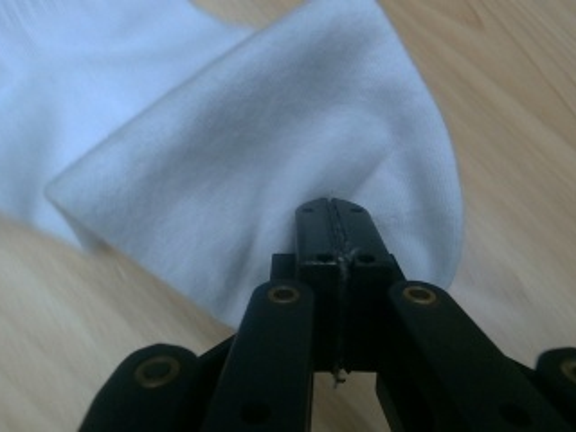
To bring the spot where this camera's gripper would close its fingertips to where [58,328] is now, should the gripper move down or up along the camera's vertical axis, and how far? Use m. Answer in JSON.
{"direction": "down", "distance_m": 0.023}

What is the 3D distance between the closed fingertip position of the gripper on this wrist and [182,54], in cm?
7.0

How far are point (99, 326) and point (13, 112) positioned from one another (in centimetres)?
6.6

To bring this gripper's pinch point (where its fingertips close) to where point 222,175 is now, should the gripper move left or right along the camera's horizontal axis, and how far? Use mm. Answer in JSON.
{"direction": "left", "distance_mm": 25}

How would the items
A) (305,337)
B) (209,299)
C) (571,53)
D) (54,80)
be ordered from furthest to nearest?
(571,53) → (54,80) → (209,299) → (305,337)

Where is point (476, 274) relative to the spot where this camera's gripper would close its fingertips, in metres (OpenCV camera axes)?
(0.048, 0.011, 0.006)

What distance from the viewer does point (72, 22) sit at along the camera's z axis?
0.389 ft

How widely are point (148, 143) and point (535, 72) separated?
0.426 feet

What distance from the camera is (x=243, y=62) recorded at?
0.10m

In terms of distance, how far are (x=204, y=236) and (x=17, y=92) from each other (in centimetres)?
7.5

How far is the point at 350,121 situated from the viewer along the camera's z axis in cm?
10.3

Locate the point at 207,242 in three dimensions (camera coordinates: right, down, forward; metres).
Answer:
(-0.019, 0.006, 0.092)

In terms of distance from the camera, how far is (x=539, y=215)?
124mm

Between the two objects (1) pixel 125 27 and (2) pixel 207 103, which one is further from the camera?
(1) pixel 125 27

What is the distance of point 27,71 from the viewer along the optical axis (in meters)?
0.12

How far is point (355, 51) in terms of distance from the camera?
0.10 metres

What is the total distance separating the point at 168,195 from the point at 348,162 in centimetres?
4.6

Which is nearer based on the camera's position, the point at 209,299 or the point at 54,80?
the point at 209,299

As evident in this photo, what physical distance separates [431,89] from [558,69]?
5.0 cm

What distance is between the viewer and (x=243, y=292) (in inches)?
3.60

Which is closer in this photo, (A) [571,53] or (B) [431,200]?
(B) [431,200]

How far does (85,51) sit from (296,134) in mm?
72

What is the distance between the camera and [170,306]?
0.346 ft

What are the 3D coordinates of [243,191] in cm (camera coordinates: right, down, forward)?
(-1.1, -0.6, 9.7)

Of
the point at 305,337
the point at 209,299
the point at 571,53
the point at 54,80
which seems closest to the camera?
the point at 305,337

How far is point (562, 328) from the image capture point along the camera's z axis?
0.12 m

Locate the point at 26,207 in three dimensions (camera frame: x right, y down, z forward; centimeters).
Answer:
(-7.2, -0.2, 10.7)
